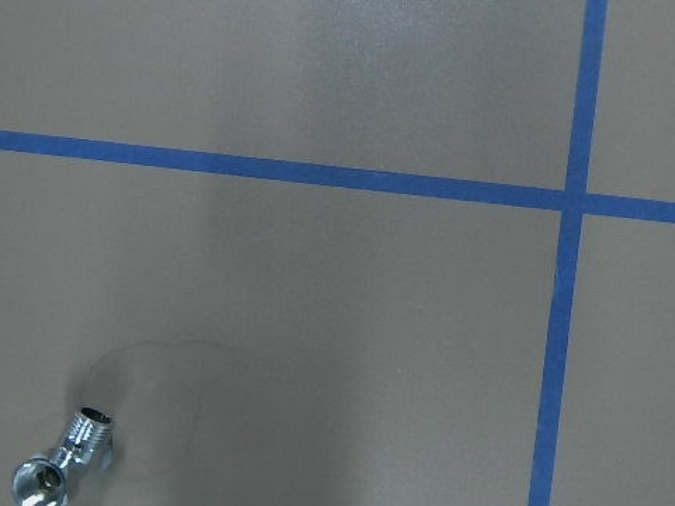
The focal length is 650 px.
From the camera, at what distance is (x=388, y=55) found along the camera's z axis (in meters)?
0.329

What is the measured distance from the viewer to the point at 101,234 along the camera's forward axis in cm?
32.8

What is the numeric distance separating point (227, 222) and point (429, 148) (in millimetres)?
108

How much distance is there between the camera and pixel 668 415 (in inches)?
12.56

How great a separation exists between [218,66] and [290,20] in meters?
0.043

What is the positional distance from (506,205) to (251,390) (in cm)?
15.6

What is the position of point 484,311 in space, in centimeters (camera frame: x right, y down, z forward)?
(7.2, 2.9, 32.3)

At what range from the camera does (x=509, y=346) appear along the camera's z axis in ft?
1.056

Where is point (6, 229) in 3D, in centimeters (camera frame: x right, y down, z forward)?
(-17.1, -1.2, 33.0)

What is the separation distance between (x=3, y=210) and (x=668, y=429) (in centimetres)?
34.8

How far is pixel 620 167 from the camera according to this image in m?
0.324

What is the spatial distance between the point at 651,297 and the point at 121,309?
0.857ft

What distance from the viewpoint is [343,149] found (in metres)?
0.327

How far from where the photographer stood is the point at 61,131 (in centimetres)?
33.1

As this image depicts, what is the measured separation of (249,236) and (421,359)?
105mm

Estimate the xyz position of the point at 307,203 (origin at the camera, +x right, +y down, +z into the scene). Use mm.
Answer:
(-15, -25, 327)

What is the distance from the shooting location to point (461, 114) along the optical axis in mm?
327

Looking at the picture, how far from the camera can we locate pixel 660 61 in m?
0.326
